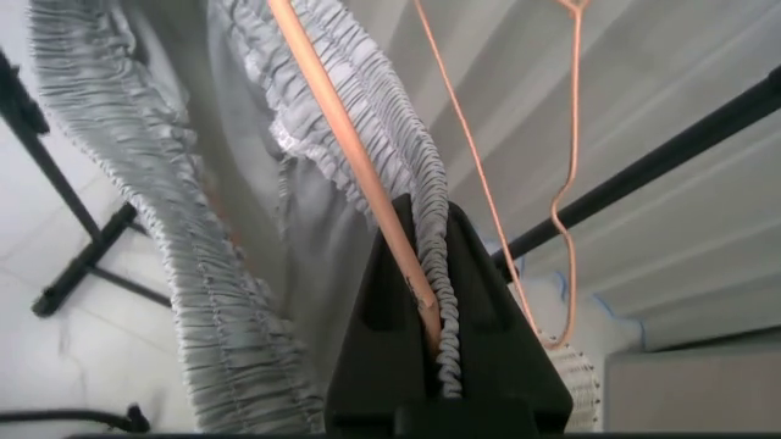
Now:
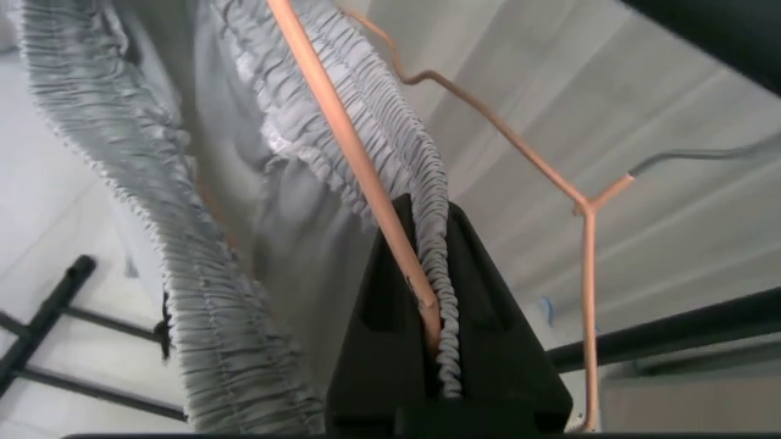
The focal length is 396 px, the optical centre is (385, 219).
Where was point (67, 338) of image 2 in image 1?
[130, 248]
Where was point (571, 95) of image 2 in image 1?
[597, 60]
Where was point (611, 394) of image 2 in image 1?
[617, 369]
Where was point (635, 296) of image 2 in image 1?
[647, 272]
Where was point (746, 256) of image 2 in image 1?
[757, 232]
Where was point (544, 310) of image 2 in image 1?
[558, 284]
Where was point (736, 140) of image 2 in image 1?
hidden
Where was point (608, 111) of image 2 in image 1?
[631, 77]
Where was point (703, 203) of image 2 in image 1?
[717, 174]
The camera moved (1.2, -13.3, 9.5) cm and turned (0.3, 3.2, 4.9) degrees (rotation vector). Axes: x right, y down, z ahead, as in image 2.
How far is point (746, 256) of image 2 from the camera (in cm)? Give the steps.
Match in image 1: (757, 232)
Lens distortion: too large to triangulate
Estimated depth ≈ 94.8 cm
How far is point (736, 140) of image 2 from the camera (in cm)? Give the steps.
Match in image 1: hidden, so can't triangulate
Estimated depth ≈ 74.4 cm
